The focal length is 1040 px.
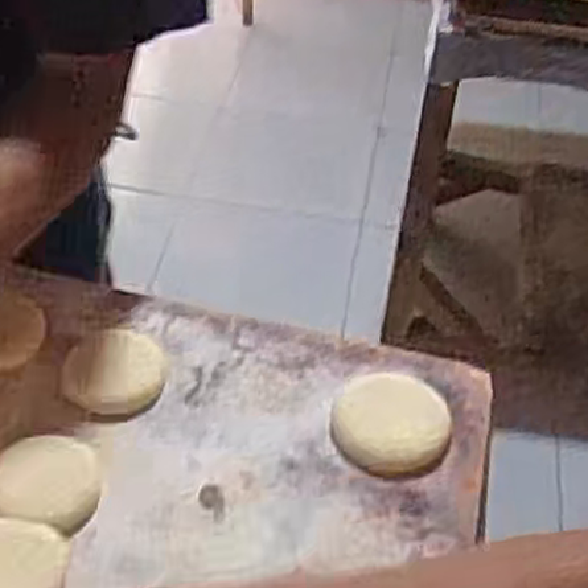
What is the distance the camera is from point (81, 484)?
1.928ft

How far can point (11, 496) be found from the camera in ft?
1.885

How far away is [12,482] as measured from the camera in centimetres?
58.0

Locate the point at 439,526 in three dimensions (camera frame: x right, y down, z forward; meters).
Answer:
(0.078, 0.126, 0.592)

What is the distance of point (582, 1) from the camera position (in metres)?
1.442

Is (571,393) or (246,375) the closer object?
(246,375)

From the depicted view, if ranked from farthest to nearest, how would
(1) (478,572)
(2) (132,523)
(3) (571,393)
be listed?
(3) (571,393), (2) (132,523), (1) (478,572)

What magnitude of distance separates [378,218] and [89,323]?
1879 mm

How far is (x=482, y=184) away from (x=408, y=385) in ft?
5.384

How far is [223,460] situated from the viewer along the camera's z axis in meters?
0.615

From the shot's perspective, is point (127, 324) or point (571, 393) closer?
point (127, 324)

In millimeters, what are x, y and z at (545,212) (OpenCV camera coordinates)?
(522, -173, 2227)

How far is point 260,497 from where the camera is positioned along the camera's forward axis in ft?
1.975

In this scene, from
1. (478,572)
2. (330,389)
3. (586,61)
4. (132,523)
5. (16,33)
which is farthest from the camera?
(586,61)

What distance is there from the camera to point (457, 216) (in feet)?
7.344

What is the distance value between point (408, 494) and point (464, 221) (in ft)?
5.531

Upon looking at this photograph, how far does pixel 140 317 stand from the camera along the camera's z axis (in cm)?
70.1

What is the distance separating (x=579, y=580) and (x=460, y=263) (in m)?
1.806

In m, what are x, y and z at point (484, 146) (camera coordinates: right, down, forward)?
(0.398, -0.312, 2.213)

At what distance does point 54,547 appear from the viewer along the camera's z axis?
1.839ft

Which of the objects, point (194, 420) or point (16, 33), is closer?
point (194, 420)

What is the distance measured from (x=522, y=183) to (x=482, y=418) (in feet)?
5.616

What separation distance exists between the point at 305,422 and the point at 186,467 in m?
0.078
